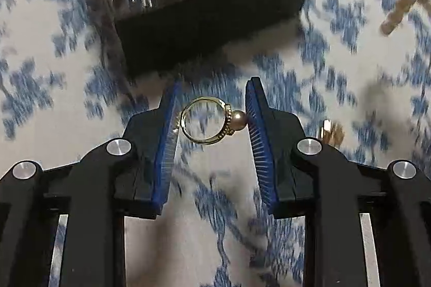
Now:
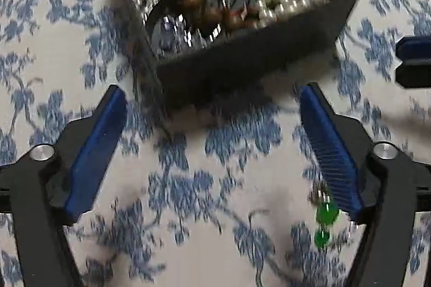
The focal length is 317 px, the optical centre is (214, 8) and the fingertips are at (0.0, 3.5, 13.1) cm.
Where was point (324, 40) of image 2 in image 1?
[287, 10]
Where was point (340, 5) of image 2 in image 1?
out of view
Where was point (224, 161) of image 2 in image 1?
[185, 124]
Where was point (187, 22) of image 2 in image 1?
out of view
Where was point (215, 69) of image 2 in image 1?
[175, 32]
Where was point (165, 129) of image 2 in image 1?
[129, 93]
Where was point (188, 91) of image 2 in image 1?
[152, 60]
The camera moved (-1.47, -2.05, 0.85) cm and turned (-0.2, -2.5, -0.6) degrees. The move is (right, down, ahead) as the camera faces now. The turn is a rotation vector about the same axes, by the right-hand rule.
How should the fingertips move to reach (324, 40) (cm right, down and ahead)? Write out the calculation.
In image 1: (287, 10)
Lens distortion: too large to triangulate
Estimated depth: about 20.0 cm
Right of the camera: about 7.3 cm
Down from the camera: about 2.1 cm
Offset = (right, down, depth) - fingertips = (7.3, 2.1, 20.0) - (0.0, 3.5, 13.1) = (7.3, -1.4, 6.9) cm
Would closing now pinch that exact spot? no
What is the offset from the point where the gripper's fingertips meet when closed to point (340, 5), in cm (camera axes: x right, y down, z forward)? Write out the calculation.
In image 1: out of view, so can't triangulate
Estimated depth: about 17.3 cm
Right of the camera: about 7.3 cm
Down from the camera: about -0.2 cm
Offset = (right, down, depth) - fingertips = (7.3, -0.2, 17.3) - (0.0, 3.5, 13.1) = (7.3, -3.7, 4.2) cm
Would closing now pinch that exact spot? no
